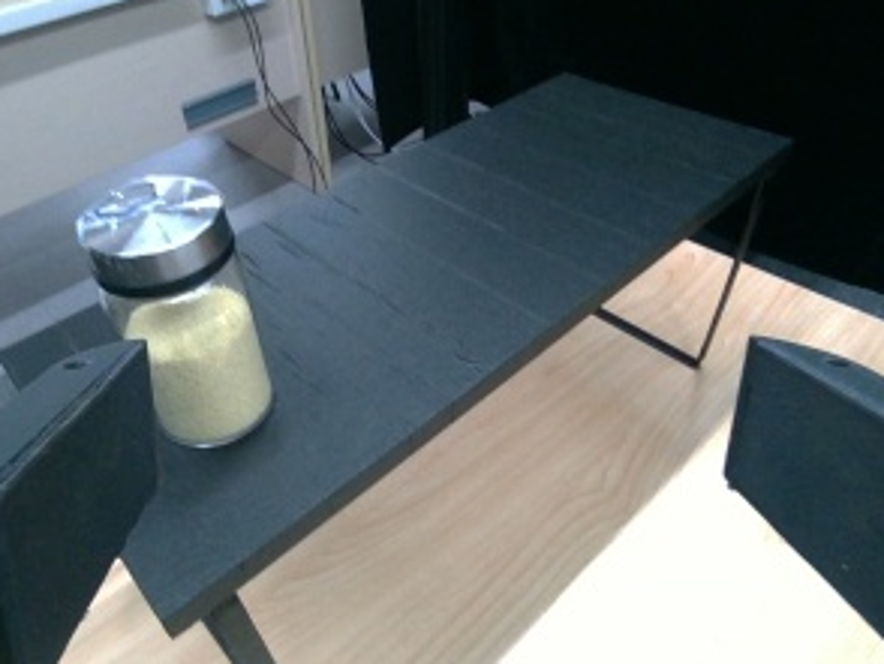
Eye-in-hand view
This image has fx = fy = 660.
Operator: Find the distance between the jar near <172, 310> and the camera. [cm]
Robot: 21.4 centimeters or so.
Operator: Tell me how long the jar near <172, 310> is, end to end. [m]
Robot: About 0.104 meters, I think.
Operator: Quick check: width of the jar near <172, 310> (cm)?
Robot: My estimate is 4.5 centimeters.
